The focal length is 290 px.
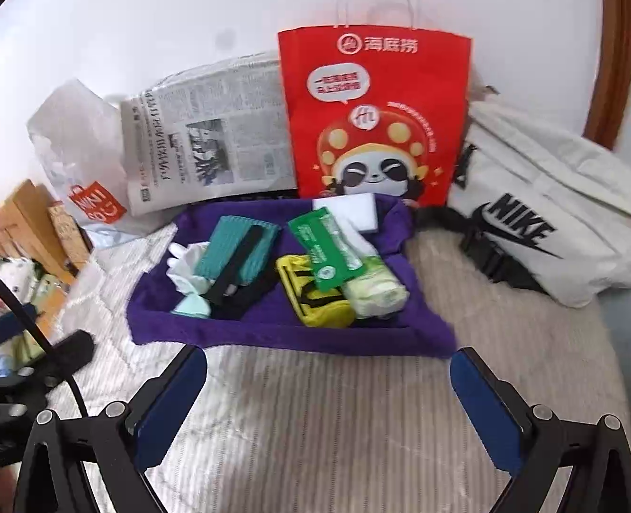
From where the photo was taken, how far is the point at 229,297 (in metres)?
0.336

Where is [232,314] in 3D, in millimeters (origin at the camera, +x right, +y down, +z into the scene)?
(-98, 67, 329)

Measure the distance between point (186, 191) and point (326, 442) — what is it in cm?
39.5

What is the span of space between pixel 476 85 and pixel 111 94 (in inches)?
25.50

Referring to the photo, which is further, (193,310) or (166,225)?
(166,225)

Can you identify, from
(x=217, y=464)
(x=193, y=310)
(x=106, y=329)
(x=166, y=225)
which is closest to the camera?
(x=217, y=464)

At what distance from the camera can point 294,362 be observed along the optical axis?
296 millimetres

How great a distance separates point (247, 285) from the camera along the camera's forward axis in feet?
1.130

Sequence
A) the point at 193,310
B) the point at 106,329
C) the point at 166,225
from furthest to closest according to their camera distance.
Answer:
the point at 166,225
the point at 106,329
the point at 193,310

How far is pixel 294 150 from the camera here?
15.30 inches

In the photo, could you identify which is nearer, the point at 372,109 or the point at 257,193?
the point at 372,109

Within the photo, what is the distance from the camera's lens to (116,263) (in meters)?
0.439

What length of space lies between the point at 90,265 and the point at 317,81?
517 mm

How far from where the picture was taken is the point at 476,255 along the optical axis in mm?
348

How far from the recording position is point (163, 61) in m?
0.359

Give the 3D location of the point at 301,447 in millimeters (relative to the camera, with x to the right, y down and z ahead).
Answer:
(-16, 181, 234)

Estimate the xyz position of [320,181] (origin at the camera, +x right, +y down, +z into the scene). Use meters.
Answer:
(0.006, -0.109, 0.414)

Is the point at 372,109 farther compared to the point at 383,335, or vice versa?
the point at 372,109

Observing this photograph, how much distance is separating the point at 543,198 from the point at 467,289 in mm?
155

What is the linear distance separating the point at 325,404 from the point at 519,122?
39.7 cm

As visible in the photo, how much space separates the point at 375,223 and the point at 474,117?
19.6 centimetres

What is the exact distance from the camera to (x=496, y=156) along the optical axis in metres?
0.307

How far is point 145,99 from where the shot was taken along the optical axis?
1.104ft
